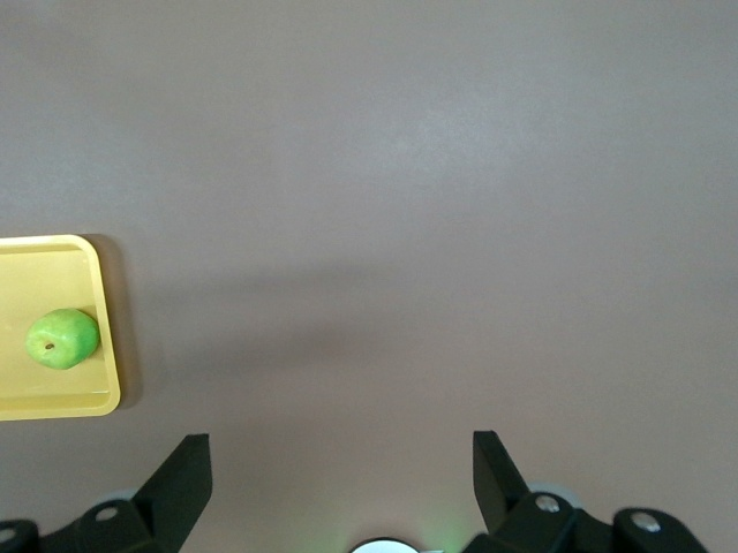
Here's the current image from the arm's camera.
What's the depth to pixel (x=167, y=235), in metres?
That's 0.622 m.
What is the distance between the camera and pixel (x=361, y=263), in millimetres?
Maybe 624 mm.
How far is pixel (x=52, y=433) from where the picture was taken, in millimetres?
Depth: 681 mm.
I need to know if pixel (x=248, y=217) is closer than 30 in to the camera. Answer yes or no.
yes
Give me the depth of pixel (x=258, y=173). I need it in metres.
Close to 0.605 m.
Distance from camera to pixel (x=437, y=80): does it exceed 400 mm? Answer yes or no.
yes
